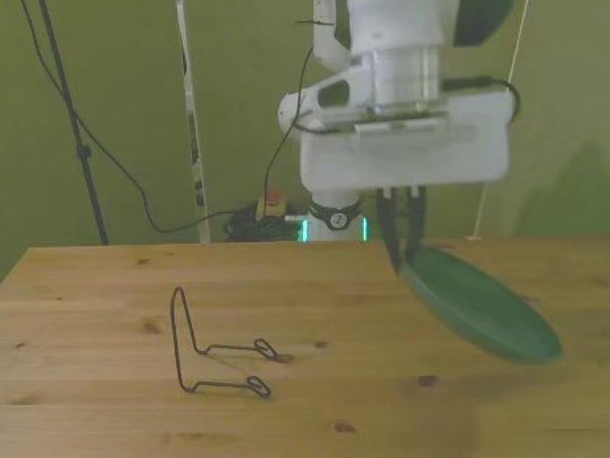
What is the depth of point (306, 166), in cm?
52.4
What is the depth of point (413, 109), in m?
0.474
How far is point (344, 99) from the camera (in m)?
0.480
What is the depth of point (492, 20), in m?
0.507
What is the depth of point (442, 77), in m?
0.467
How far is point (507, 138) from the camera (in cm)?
47.0
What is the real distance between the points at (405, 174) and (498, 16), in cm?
18.1
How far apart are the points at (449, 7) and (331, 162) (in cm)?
18.6
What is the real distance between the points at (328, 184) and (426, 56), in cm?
14.6
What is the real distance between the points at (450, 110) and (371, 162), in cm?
8.4
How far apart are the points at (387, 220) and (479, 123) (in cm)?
12.3
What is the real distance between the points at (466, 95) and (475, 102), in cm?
1.6
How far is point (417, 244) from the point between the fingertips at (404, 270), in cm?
3.7
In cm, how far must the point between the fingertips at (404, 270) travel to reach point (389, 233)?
4.9
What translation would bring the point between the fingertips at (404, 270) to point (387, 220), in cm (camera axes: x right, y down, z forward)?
-2.5, -5.2, -2.6
